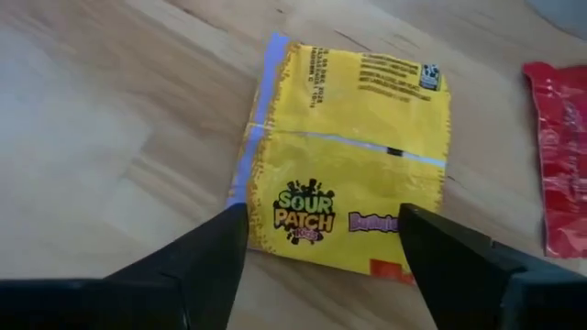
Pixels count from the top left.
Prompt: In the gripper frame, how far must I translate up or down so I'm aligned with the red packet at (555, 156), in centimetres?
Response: up 1.7 centimeters

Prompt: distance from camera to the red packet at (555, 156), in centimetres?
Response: around 11.9 centimeters

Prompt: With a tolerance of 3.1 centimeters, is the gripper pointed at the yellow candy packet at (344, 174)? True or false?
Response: true

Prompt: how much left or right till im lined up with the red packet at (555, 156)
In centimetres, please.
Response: right 9.3 centimeters

